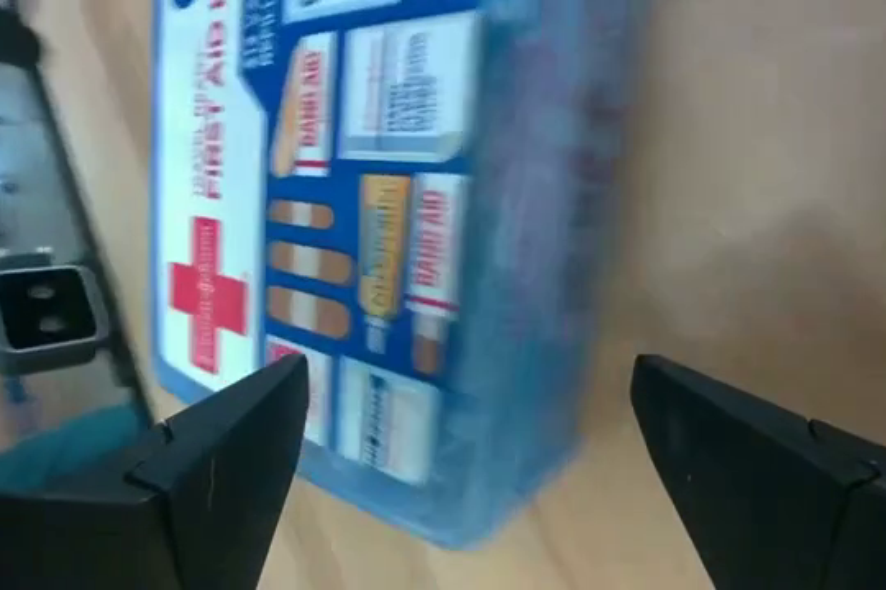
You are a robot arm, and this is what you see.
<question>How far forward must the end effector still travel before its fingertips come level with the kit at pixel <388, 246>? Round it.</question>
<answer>I'd say 0.01 m.</answer>
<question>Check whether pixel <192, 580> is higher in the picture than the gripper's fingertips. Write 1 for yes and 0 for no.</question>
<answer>0.</answer>
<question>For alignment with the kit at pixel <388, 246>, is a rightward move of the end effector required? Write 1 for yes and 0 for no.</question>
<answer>0</answer>
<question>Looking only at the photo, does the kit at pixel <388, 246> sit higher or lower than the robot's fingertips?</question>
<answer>The kit at pixel <388, 246> is higher in the photo.</answer>
